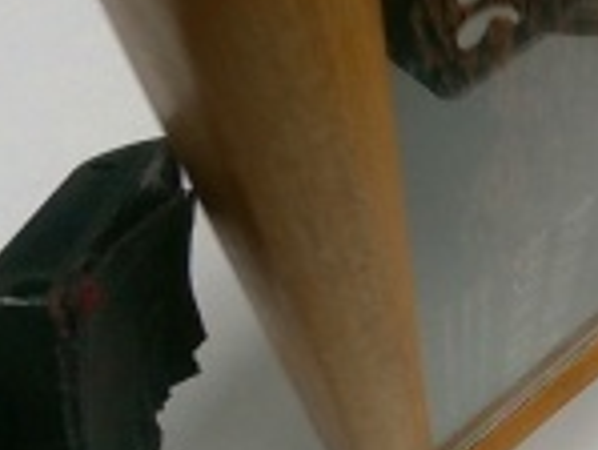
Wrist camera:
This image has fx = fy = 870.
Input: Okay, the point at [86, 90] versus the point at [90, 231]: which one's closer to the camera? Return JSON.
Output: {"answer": "point at [90, 231]"}
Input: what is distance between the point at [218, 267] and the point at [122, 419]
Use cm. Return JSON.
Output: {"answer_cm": 14.9}
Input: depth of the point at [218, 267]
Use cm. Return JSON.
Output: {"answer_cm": 23.0}
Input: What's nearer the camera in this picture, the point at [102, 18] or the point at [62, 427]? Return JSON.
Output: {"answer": "point at [62, 427]"}
